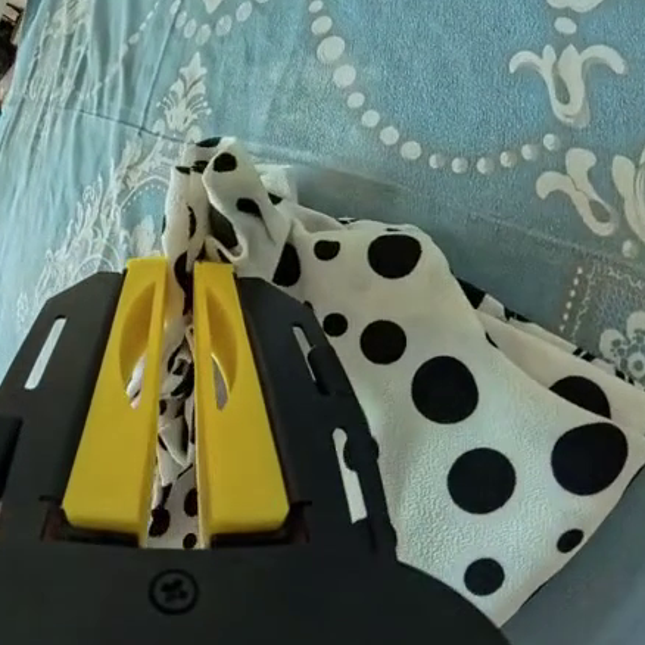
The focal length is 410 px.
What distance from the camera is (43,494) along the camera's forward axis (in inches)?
2.09

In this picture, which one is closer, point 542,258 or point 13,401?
point 13,401

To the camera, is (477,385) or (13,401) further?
(477,385)

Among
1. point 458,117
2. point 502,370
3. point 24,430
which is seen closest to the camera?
point 24,430

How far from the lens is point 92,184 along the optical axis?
0.317 metres

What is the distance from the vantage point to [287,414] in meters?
0.080

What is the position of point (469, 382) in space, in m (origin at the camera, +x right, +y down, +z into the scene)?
(0.051, 0.020, 0.143)

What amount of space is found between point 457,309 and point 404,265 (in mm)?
24

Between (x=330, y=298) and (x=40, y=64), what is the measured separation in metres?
0.598

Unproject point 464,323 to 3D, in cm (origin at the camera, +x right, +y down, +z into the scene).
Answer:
(5.0, 0.1, 14.5)

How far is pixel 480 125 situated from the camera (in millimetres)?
164

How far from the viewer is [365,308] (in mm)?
157

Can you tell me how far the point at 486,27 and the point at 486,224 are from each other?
0.298 feet

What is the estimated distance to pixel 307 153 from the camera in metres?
0.207

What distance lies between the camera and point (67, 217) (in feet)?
1.114

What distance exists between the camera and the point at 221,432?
0.073 meters

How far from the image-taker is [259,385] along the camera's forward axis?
8.4cm

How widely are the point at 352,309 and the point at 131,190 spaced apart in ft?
0.731

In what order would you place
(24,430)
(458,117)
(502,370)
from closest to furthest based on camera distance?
(24,430) < (502,370) < (458,117)

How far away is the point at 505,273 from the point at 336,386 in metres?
0.105

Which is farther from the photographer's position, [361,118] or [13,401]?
[361,118]

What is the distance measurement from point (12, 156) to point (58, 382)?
0.598 meters

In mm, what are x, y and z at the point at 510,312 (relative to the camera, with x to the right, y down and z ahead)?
(72, -2, 155)
